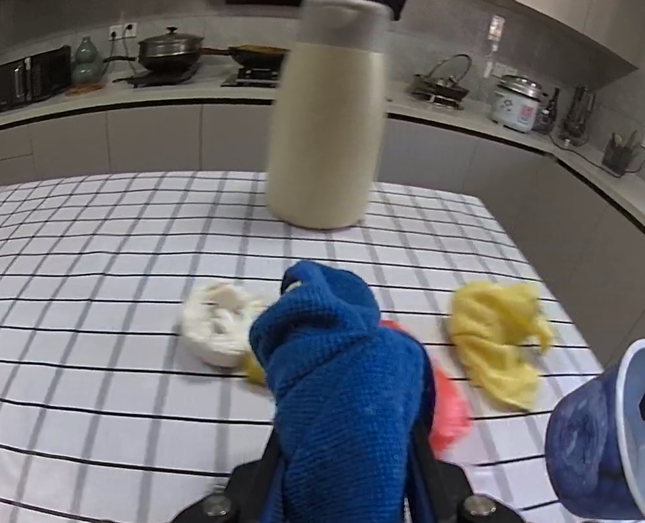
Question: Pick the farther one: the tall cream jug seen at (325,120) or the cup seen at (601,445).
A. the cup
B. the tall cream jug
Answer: B. the tall cream jug

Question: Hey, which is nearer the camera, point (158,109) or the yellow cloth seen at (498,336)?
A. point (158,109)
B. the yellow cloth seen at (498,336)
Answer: B. the yellow cloth seen at (498,336)

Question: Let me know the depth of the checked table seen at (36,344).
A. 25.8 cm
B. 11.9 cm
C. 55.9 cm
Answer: A. 25.8 cm

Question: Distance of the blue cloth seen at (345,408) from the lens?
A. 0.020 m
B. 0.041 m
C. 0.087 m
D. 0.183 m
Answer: C. 0.087 m

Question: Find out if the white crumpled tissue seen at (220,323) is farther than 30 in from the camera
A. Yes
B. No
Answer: B. No

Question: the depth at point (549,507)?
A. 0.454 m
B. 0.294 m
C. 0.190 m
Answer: C. 0.190 m

